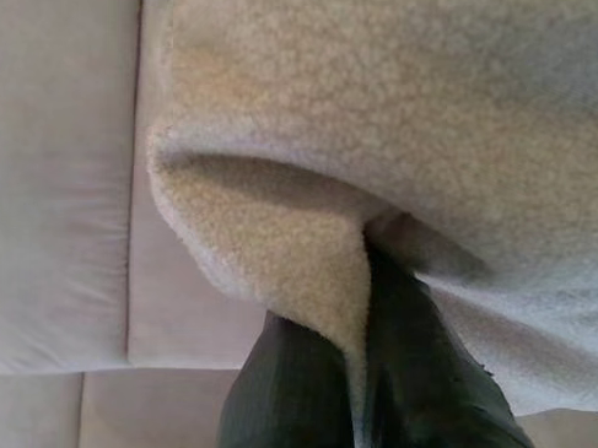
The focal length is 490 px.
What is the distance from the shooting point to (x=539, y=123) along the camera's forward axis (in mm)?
61

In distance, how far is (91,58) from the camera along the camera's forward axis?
60.4 centimetres

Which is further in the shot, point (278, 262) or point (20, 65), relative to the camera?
point (20, 65)

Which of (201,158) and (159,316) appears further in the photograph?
(159,316)

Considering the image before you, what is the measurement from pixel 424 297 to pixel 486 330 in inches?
1.96

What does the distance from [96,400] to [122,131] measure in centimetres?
67.1

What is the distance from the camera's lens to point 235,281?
0.07 meters

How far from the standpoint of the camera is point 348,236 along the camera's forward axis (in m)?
0.06

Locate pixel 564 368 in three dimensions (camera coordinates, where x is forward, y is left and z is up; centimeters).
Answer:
(11.0, -5.9, -3.2)

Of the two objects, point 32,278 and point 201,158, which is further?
point 32,278

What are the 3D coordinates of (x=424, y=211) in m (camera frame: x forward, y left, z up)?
(0.065, -0.016, 0.002)

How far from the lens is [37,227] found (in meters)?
0.62

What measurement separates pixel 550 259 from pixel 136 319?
0.71 m

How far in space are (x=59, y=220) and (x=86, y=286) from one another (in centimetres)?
9.8

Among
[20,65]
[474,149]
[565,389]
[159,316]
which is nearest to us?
[474,149]

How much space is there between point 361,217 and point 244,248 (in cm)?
1.6

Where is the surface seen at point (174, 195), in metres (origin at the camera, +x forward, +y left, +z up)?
(0.065, 0.016, 0.004)

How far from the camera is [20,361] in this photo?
2.224 ft

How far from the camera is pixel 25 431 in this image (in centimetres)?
100.3

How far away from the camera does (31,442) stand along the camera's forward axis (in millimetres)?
1014

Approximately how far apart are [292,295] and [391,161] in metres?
0.02

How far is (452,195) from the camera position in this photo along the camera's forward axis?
61 millimetres

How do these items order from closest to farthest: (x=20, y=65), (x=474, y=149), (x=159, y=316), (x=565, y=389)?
1. (x=474, y=149)
2. (x=565, y=389)
3. (x=20, y=65)
4. (x=159, y=316)
